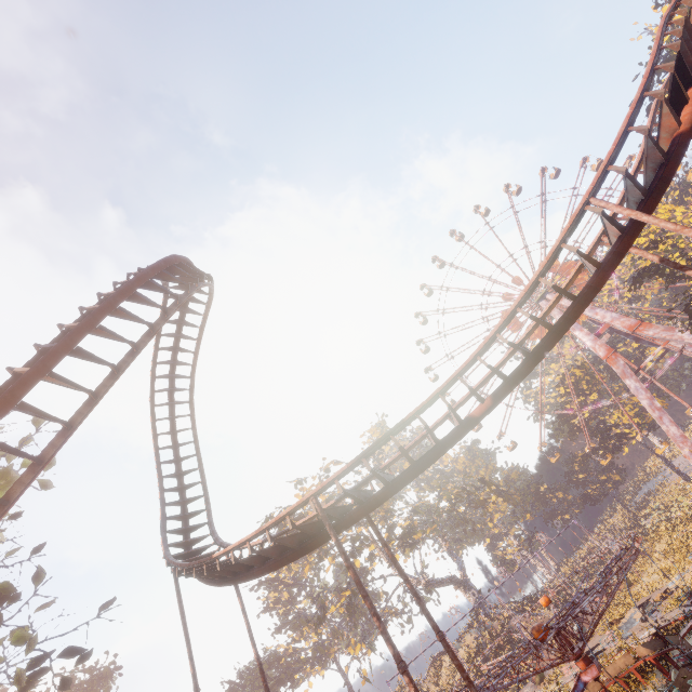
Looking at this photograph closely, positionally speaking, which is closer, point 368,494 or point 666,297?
point 368,494

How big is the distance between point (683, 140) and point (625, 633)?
96.7ft

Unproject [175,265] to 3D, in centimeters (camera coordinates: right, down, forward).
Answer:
(-666, -315, 1352)

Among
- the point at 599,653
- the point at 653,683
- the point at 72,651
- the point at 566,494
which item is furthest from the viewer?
the point at 566,494

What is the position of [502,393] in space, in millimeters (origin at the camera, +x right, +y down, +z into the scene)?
(4332, 1304, 9594)

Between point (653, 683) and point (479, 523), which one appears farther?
point (479, 523)

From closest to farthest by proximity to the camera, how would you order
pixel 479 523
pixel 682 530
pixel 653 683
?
pixel 653 683 < pixel 682 530 < pixel 479 523

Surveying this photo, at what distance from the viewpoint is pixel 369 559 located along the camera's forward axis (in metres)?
52.5

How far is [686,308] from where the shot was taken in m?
28.2

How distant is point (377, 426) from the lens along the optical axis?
216 feet

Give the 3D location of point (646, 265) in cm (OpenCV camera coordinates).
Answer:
(2870, -770, 3309)

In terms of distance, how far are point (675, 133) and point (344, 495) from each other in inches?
512

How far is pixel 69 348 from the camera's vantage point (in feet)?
29.6

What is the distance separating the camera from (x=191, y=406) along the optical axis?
21.0m

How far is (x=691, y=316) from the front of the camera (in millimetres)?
27812

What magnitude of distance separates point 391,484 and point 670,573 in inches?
1189

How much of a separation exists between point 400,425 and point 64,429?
8.42 m

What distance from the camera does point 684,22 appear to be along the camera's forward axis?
9.66m

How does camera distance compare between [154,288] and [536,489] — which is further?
[536,489]

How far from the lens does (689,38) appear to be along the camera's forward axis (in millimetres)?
9258

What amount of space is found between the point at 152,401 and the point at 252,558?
1243cm

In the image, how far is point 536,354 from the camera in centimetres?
921

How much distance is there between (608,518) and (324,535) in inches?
3286
